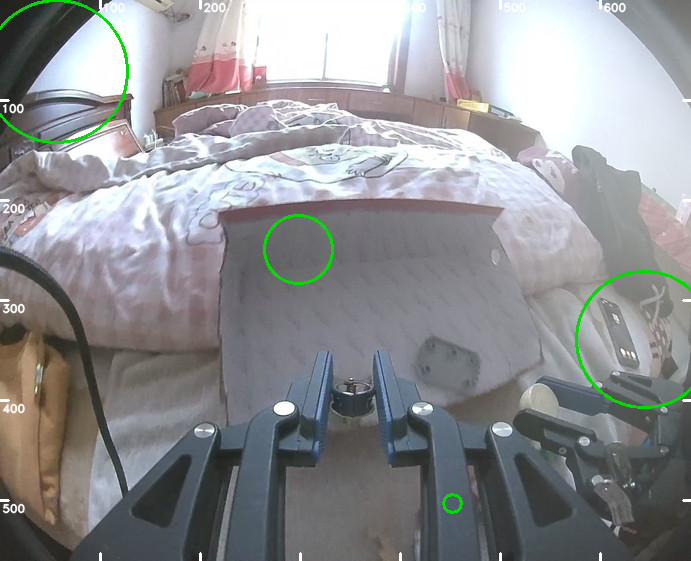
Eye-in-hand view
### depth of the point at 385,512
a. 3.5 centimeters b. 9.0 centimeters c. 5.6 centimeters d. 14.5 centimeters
d

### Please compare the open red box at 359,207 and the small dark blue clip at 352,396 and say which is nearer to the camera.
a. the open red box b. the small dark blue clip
b

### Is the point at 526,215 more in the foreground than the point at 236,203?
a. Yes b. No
b

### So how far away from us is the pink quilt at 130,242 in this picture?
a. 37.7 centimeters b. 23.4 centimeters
b

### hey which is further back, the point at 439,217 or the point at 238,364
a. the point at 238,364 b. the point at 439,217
b

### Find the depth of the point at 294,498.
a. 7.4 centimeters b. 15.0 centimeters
b

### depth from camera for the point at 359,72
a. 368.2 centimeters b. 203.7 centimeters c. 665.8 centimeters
b

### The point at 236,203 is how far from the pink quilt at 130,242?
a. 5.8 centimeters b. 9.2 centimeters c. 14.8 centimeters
c

